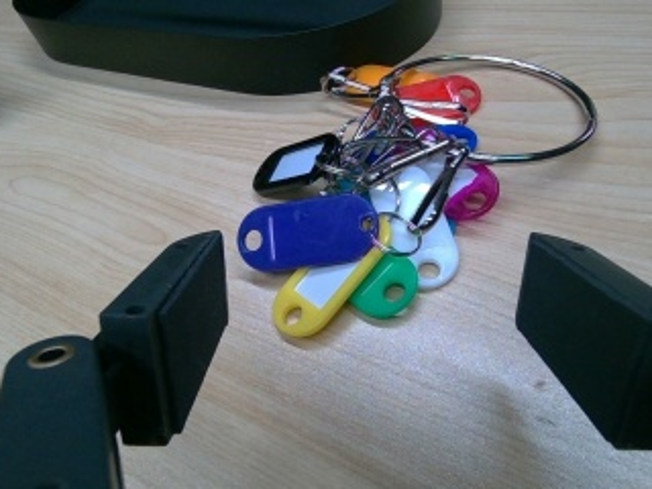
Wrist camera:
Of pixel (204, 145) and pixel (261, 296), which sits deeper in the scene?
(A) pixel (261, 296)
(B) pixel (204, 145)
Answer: B
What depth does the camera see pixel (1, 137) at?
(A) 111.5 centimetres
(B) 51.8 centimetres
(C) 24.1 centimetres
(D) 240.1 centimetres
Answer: C
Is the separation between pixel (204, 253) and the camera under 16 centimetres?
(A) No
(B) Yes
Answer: B
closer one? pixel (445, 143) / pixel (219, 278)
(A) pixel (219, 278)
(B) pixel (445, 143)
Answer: A
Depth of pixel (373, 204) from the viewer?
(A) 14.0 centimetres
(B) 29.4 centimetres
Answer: A
